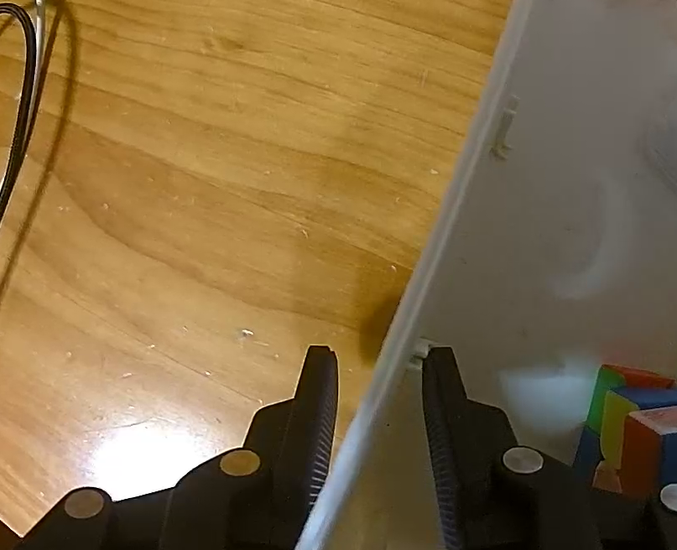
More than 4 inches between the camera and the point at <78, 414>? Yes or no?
Yes.

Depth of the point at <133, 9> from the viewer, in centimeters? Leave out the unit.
21.4

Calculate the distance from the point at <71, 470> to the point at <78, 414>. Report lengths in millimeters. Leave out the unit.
31

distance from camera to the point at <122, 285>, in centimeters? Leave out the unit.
21.1

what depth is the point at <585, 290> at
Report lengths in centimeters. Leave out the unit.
16.6

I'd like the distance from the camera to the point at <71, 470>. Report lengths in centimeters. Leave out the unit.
21.4

